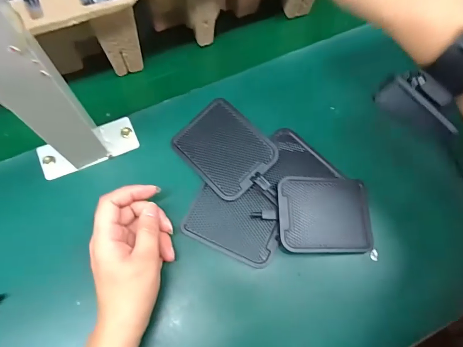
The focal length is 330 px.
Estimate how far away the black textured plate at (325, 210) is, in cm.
34.6
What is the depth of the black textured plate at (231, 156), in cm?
35.6
